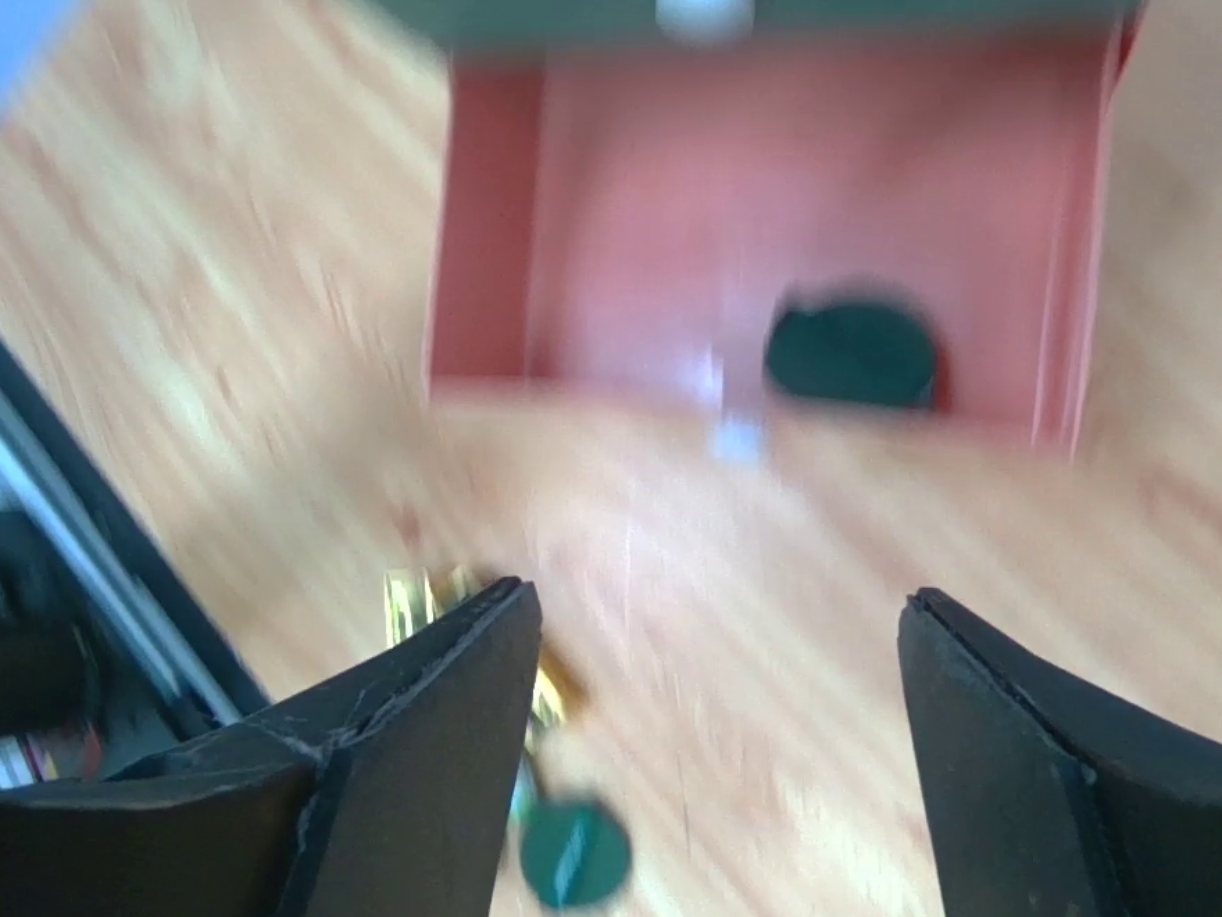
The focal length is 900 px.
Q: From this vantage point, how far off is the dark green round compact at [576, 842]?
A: 15.5 inches
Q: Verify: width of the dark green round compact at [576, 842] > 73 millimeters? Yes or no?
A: no
